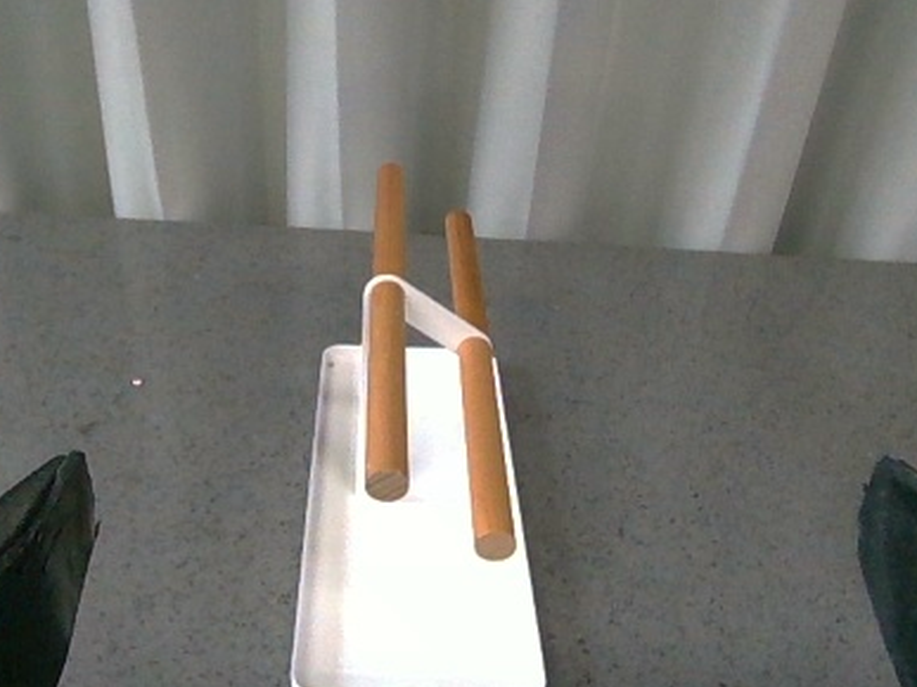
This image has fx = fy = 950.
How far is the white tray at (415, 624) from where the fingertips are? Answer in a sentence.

The distance separating the white tray at (415, 624) from the fingertips is 13.4 inches.

